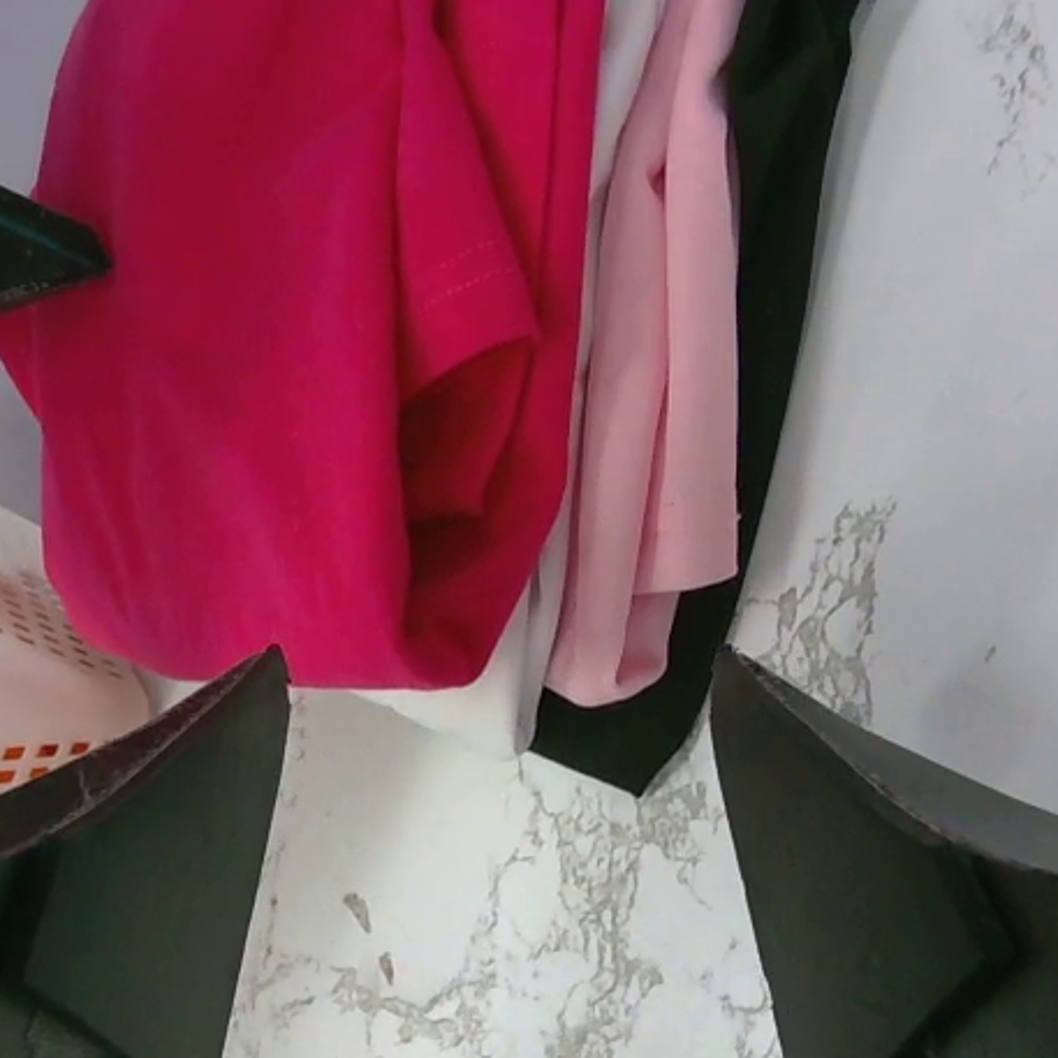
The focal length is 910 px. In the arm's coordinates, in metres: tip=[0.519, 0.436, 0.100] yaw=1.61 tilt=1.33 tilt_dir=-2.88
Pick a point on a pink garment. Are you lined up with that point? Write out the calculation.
Pink garment: at (656, 478)
Going straight down, the gripper lands at: (739, 736)
Gap right in the picture ≈ 0.002 m
Gap up in the picture ≈ 0.054 m
Picture right, in the arm's axes = (cos(yaw), sin(yaw)) = (cos(1.61), sin(1.61)) = (-0.039, 0.999)
Picture up, in the arm's axes = (-sin(yaw), cos(yaw)) = (-0.999, -0.039)
Move = gap right × picture right + gap up × picture up = 0.002 × (-0.039, 0.999) + 0.054 × (-0.999, -0.039) = (-0.054, 0.000) m
Target = tip + move = (0.519, 0.436) + (-0.054, 0.000) = (0.465, 0.436) m
Distance to move = √((-0.054)² + 0.000²) = 0.054 m
Lined up (within 0.02 m)? 0.054 ≥ 0.02, so no
